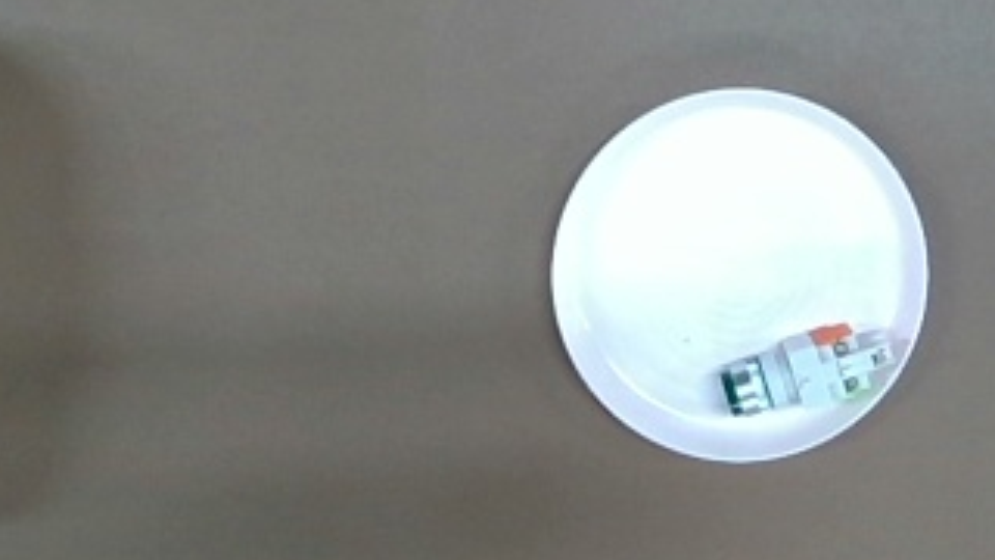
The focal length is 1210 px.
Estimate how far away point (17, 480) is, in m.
0.631
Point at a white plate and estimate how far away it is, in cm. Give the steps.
Position in the image: (701, 222)
Opposite edges: (607, 408), (873, 142)
Span in pixels = √((873 - 607)² + (408 - 142)²) = 376 px
Physical span ≈ 18.6 cm
Depth = focal length × physical span / span in pixels = 1210 × 18.6 / 376 = 59.9 cm
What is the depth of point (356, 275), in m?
0.613
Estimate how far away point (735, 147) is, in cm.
59.3
